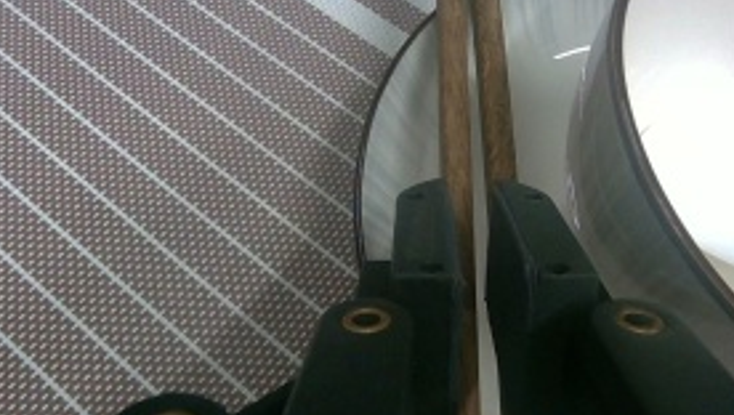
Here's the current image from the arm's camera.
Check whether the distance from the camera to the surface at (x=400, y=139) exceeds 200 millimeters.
nope
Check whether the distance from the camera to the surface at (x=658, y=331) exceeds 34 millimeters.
yep
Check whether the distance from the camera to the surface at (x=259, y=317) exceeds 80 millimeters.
yep
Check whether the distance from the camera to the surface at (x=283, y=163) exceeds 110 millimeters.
yep
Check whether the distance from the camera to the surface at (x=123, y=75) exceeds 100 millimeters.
yep
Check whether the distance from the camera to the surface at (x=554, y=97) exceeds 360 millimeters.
nope
